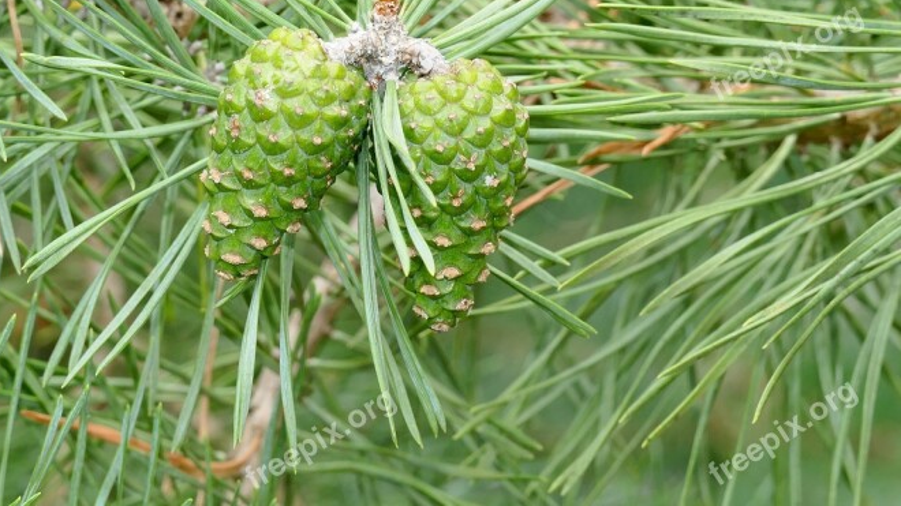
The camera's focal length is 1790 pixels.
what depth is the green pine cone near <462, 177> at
27.2 centimetres
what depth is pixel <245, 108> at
27.0 centimetres
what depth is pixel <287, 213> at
27.4 centimetres
